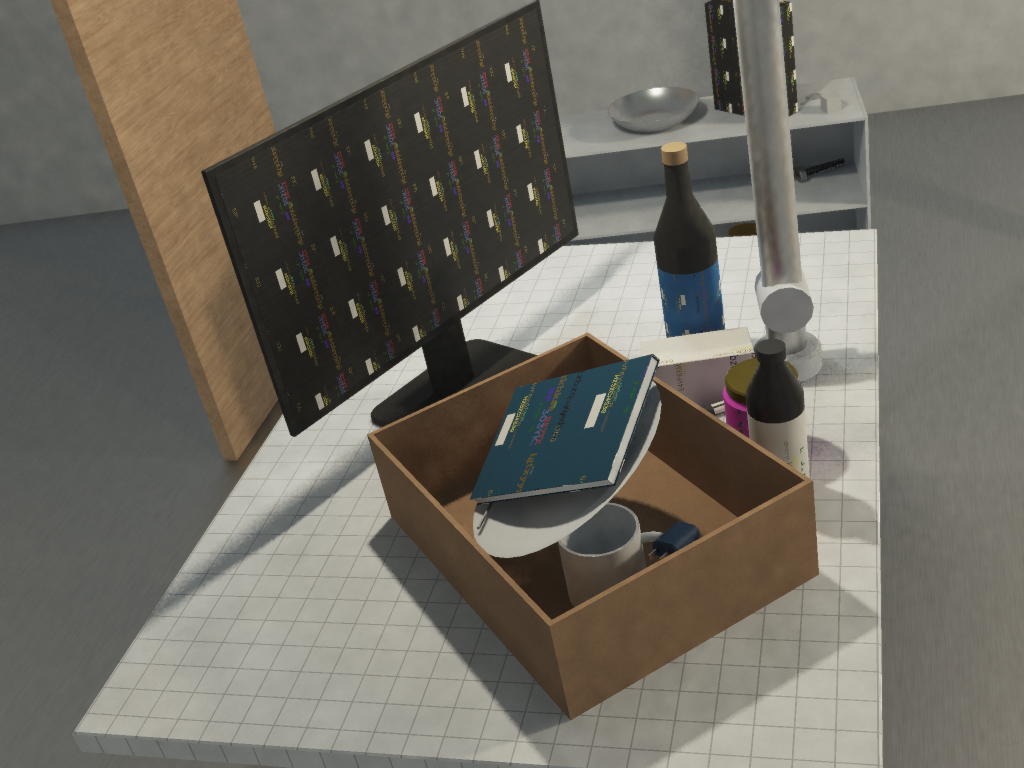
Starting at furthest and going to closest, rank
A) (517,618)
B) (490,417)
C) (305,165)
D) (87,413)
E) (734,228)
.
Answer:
(87,413)
(734,228)
(490,417)
(305,165)
(517,618)

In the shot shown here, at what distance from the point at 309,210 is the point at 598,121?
115.4 centimetres

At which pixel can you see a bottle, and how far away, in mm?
(686, 254), 1495 mm

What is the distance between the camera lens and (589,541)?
1.294 meters

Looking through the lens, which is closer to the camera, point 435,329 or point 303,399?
point 303,399

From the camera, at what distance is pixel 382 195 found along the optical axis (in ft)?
4.765

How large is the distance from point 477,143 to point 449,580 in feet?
1.834

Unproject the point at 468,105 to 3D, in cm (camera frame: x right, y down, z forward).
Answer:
(-5.4, -34.4, 152.4)

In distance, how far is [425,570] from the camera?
1364 mm

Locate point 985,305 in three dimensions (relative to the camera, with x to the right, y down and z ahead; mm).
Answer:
(1103, -183, 2879)

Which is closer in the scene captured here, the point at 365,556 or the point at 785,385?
the point at 785,385

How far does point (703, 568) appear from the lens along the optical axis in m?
1.154

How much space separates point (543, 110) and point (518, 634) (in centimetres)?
75.2

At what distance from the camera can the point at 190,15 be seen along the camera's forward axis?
274.1 cm

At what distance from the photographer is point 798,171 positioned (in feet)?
7.873

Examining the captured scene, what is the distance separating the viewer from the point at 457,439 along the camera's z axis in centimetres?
145.4

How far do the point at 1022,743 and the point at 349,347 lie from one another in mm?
1187

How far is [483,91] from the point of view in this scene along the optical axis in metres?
1.538
